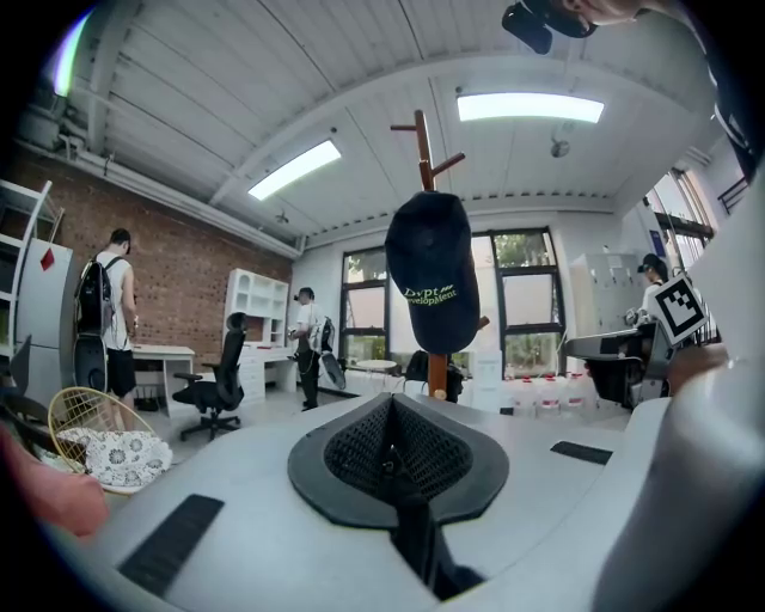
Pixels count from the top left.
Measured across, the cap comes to 12.7 centimeters.
